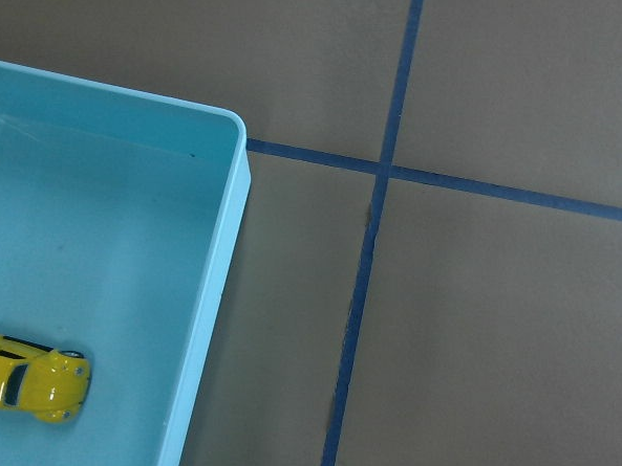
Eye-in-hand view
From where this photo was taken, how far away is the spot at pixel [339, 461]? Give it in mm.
Looks like 368 millimeters.
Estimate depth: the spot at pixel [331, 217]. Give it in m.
0.389 meters.
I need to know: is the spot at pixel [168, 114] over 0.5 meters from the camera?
no
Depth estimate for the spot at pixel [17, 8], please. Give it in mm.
Its depth is about 412 millimeters.
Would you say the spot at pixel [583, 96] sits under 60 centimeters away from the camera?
yes
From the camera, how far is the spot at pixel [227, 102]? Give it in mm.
It's 400 millimeters away.
